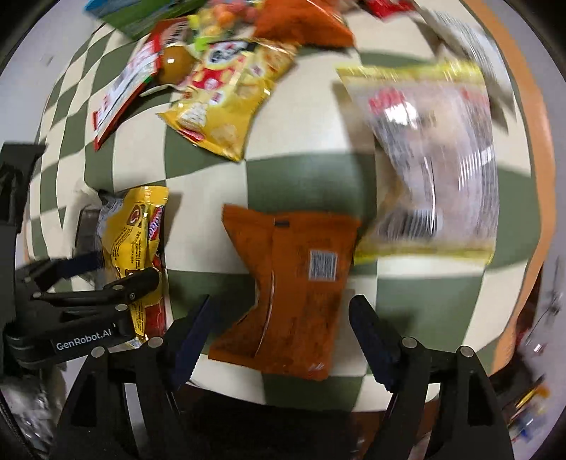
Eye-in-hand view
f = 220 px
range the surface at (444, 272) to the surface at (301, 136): 108 millimetres
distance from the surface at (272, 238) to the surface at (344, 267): 40 millimetres
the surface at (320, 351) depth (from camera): 115 millimetres
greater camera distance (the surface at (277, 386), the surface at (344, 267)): the surface at (277, 386)
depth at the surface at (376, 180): 98 millimetres
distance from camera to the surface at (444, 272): 98 millimetres
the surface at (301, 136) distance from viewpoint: 100 millimetres
